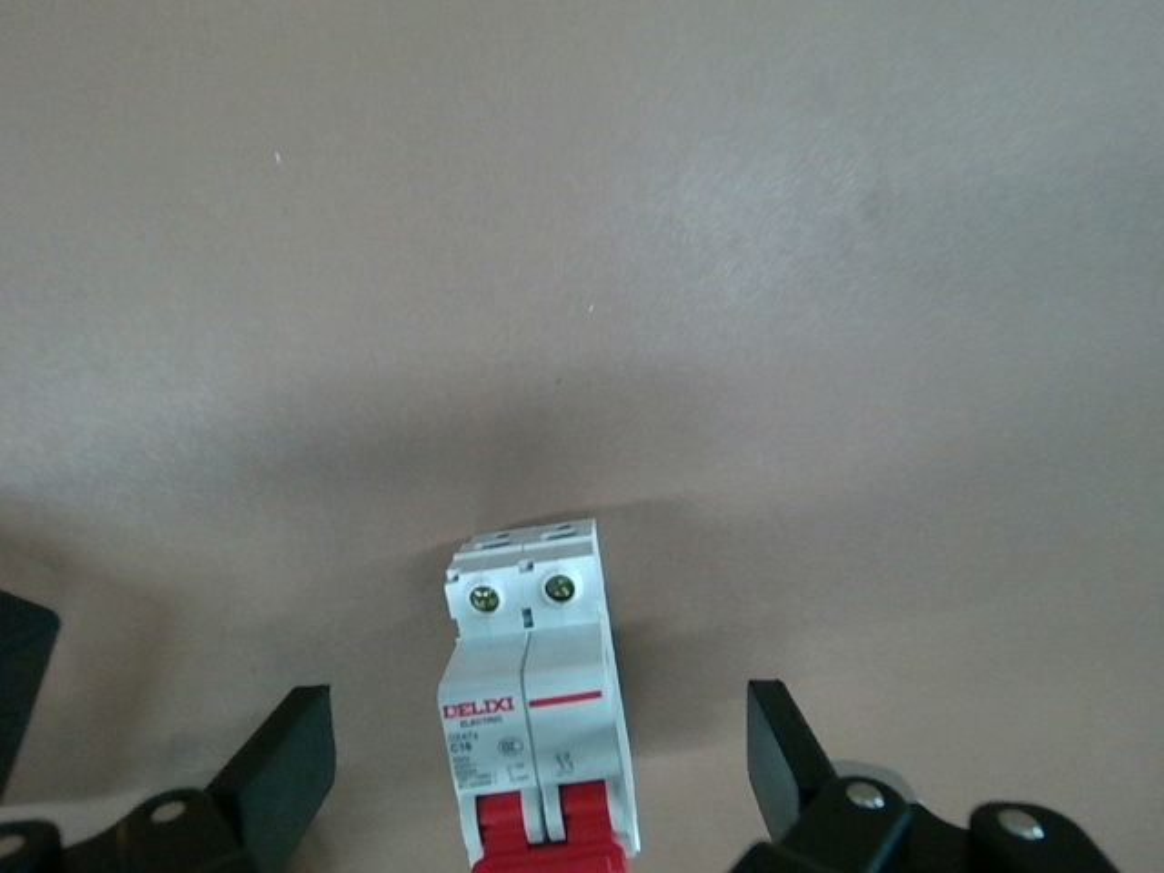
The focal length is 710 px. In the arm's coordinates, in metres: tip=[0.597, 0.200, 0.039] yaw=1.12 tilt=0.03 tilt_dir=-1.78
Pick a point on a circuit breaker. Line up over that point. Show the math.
Circuit breaker: at (537, 702)
Where the gripper would land: (540, 695)
Offset right in the picture ~ 0.001 m
Offset up in the picture ~ 0.006 m
Picture right, in the arm's axes = (cos(yaw), sin(yaw)) = (cos(1.12), sin(1.12)) = (0.436, 0.900)
Picture up, in the arm's axes = (-sin(yaw), cos(yaw)) = (-0.900, 0.436)
Move = offset right * picture right + offset up * picture up = 0.001 * (0.436, 0.900) + 0.006 * (-0.900, 0.436) = (-0.005, 0.004) m
Target = tip + move = (0.597, 0.200) + (-0.005, 0.004) = (0.592, 0.204) m
Distance to move = sqrt((-0.005)**2 + 0.004**2) = 0.006 m
Lined up before the move (within 0.02 m)? 0.006 < 0.02, so yes
